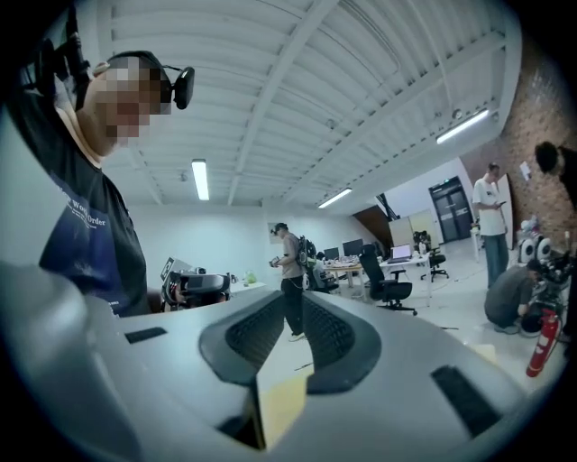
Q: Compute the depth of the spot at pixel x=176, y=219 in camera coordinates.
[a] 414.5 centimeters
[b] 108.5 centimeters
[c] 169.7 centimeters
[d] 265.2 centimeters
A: [d] 265.2 centimeters
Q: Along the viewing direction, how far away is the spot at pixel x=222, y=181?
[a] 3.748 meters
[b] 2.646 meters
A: [b] 2.646 meters
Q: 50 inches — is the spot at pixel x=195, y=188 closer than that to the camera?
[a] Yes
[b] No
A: [b] No
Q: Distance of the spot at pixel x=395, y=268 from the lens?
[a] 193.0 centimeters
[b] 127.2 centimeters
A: [a] 193.0 centimeters
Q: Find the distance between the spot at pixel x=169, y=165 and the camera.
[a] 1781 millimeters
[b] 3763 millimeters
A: [a] 1781 millimeters
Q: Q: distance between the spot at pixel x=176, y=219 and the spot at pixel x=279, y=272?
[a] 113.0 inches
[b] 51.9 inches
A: [a] 113.0 inches
